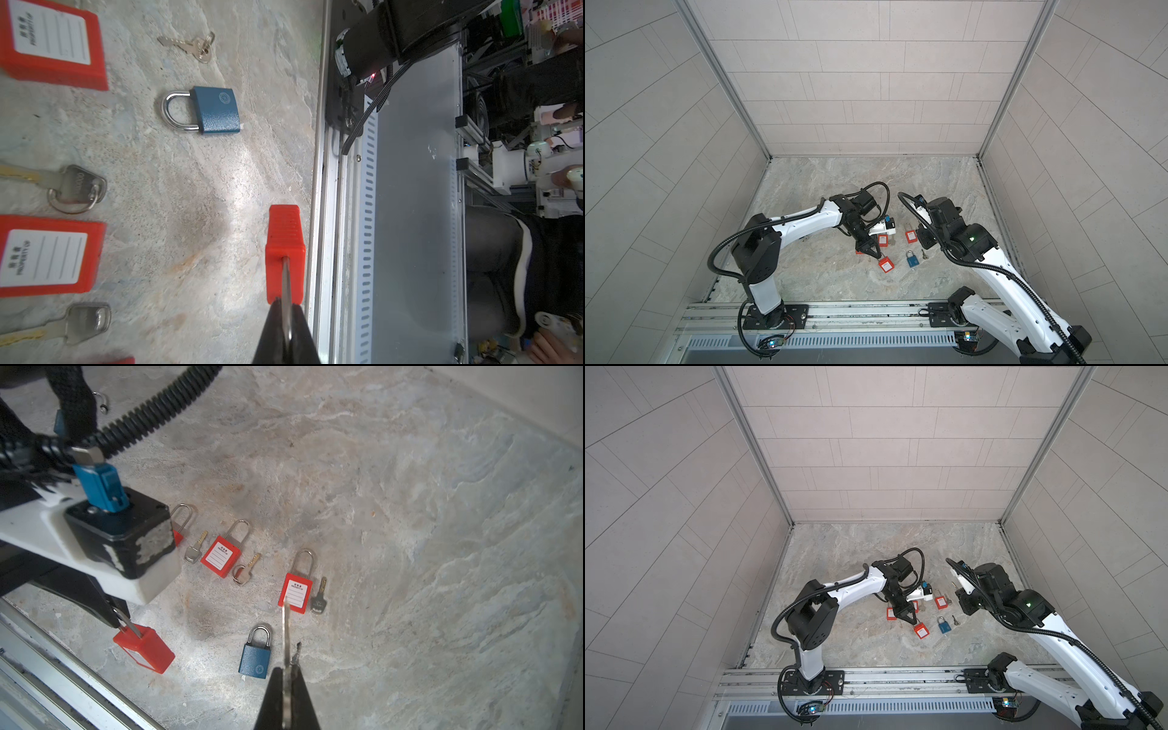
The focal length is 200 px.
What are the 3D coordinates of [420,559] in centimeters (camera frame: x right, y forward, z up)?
(22.1, 32.3, 0.3)

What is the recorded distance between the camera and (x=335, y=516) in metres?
0.333

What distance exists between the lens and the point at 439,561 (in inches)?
12.70

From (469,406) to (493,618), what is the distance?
362 mm

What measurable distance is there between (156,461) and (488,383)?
62.6cm

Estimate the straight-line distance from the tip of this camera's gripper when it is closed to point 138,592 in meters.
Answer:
0.077

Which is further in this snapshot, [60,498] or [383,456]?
[383,456]

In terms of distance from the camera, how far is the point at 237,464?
1.142 feet

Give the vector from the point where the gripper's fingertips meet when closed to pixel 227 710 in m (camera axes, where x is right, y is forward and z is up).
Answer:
(-0.071, 0.181, -0.136)

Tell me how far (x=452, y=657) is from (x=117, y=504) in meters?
0.410

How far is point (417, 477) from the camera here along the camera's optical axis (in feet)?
1.153

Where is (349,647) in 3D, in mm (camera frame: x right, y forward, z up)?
(98, 294, -115)

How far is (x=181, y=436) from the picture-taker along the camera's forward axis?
14.00 inches

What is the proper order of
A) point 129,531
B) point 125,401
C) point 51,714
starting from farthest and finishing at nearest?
point 125,401 → point 51,714 → point 129,531

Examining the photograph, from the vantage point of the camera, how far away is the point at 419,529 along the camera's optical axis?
1.091 ft

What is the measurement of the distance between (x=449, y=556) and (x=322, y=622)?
229 mm

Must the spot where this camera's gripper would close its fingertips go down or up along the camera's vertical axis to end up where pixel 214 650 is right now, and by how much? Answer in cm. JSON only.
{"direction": "down", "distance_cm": 6.6}

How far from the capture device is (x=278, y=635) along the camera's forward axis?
11.60 inches

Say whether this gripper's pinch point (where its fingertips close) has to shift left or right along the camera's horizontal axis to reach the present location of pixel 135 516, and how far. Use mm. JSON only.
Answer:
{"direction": "left", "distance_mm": 64}

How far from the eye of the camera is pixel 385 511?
337 millimetres

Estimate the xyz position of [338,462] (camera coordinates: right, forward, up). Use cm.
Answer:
(9.9, 35.3, 16.2)

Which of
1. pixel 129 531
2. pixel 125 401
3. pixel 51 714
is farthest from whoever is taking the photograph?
pixel 125 401

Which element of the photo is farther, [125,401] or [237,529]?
[125,401]

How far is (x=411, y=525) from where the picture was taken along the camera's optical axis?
334 millimetres

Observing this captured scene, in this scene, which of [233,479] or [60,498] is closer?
[60,498]

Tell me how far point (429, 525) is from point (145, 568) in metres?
0.392

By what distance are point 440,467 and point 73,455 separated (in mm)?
467
